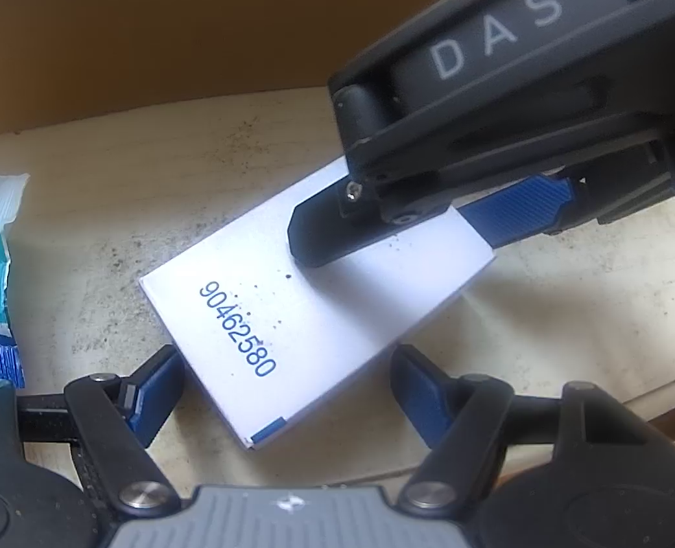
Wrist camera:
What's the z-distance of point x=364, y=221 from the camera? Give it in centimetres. 10.1cm
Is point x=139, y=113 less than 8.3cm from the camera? No
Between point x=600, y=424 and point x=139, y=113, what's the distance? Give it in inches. 8.2in
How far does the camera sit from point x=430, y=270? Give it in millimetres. 134mm
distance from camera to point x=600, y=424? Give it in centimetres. 8.3cm
